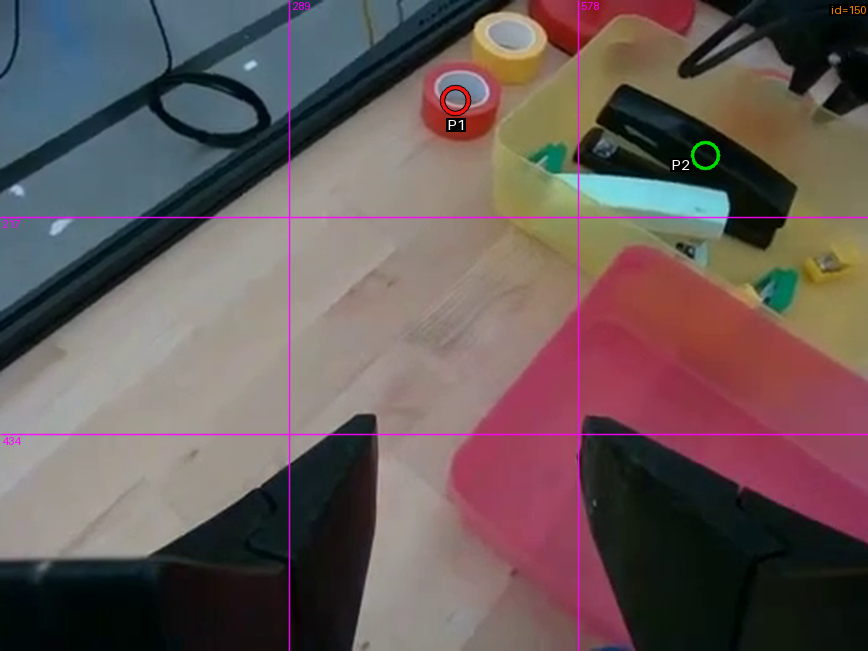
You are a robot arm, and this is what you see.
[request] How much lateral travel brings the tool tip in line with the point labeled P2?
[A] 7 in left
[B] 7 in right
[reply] [B] 7 in right
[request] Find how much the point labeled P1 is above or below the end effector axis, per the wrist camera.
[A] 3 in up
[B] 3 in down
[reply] [A] 3 in up
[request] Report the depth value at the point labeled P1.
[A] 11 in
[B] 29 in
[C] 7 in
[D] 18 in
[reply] [D] 18 in
